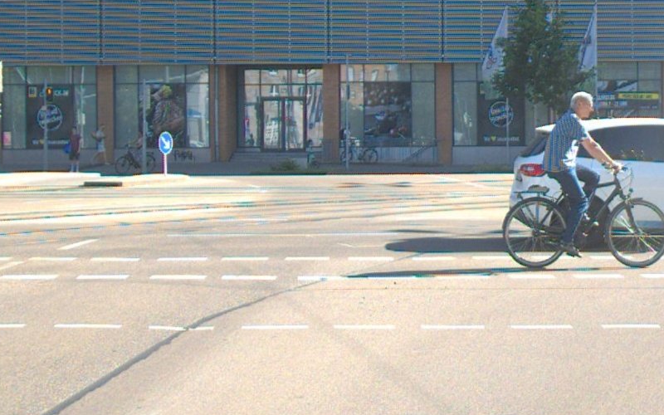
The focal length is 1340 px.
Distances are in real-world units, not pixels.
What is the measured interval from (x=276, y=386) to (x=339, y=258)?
22.7ft

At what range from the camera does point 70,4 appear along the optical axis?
65106 mm

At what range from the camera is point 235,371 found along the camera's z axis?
28.1 ft

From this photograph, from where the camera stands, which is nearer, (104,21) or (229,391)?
(229,391)

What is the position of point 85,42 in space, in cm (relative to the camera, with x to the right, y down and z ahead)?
(-1149, -743, 6504)

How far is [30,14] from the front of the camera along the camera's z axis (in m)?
65.4

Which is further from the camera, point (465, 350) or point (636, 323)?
point (636, 323)

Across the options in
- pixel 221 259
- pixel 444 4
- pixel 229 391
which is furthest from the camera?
pixel 444 4

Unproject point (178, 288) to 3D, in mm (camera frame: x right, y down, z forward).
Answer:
(-1390, 704, 12667)

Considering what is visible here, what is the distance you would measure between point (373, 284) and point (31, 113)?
182ft

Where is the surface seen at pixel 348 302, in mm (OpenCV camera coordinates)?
(145, 779, 11730)

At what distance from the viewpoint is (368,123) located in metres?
63.8

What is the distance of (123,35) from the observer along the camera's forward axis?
64.8 metres

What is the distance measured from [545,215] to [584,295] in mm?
2420

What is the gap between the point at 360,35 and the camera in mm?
63099

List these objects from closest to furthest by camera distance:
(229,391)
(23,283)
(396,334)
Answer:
(229,391) < (396,334) < (23,283)

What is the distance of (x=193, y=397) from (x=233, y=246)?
29.3ft

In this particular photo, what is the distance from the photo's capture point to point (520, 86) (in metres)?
54.3

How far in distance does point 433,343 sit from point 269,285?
11.9ft

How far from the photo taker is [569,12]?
61476 millimetres

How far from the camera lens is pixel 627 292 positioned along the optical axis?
1216 cm

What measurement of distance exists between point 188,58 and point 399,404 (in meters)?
57.7

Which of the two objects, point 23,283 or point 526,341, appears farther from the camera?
point 23,283
